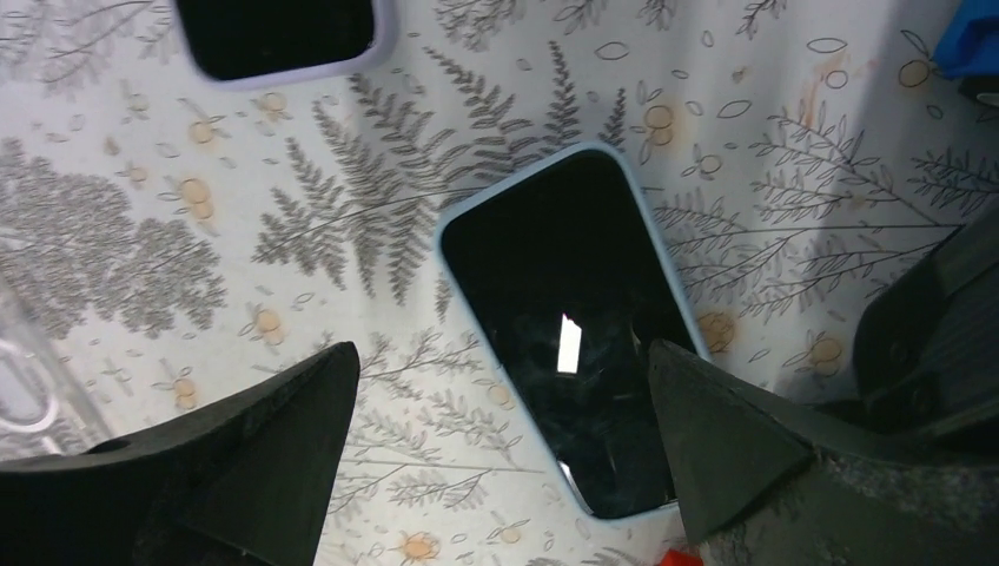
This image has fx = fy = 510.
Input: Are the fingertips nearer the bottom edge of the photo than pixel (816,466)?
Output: No.
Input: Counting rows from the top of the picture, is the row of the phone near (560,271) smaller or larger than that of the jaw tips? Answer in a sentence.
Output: The row number is smaller for the phone near (560,271).
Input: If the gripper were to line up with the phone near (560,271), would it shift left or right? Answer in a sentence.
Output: The phone near (560,271) is positioned to the gripper's right.
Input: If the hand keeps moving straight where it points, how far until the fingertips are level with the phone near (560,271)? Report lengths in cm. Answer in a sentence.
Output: Only counting the approach direction, the phone near (560,271) is forward of the fingertip plane by 4.0 cm.
